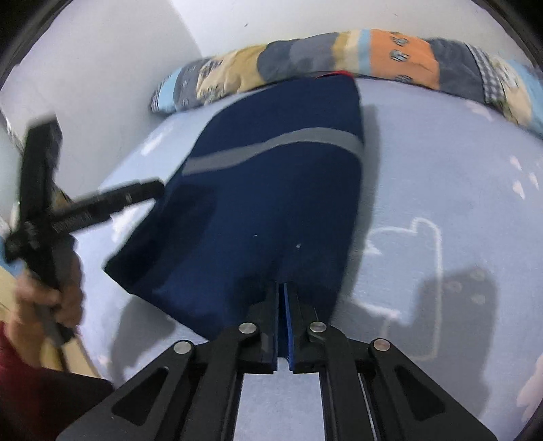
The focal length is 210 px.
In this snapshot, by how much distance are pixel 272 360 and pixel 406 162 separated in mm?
230

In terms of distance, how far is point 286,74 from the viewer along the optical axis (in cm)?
45.8

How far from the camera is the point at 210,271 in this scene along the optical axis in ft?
0.456

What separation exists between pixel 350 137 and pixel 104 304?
0.343 meters

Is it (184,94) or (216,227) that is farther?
(184,94)

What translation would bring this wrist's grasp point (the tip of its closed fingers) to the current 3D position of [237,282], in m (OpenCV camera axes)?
(-0.025, -0.005, 0.000)

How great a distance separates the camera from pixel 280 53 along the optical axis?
0.401 meters

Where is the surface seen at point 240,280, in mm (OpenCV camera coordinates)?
(-22, 29, 130)

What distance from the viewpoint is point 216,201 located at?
0.164 meters

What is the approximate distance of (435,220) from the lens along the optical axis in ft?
0.476

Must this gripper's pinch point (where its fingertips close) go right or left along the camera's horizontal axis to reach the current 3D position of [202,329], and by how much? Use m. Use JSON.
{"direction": "left", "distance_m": 0.053}

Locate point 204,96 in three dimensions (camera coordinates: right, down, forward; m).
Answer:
(-0.244, -0.473, 0.583)

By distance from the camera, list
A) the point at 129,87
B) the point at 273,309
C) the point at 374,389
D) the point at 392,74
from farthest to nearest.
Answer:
the point at 129,87
the point at 392,74
the point at 273,309
the point at 374,389

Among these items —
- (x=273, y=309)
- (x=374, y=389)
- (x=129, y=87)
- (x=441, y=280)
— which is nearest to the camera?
(x=374, y=389)

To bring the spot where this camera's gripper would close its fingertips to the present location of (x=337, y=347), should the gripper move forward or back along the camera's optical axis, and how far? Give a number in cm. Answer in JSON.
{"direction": "back", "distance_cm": 6.7}

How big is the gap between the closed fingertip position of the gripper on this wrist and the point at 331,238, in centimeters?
4.9

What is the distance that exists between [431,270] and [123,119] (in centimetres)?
101.0

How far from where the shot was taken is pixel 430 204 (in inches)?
6.13

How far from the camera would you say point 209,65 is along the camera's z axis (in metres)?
0.518

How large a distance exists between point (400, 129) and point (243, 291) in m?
0.282

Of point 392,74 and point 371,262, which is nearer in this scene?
point 371,262

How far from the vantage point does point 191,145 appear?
0.378m

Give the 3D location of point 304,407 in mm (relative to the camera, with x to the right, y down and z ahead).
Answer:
(18, 106, 95)

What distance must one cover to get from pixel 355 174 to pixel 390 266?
75 millimetres

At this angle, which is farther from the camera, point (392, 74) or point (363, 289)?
point (392, 74)

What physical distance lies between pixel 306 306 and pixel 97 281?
0.324m

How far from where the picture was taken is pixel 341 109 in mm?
175
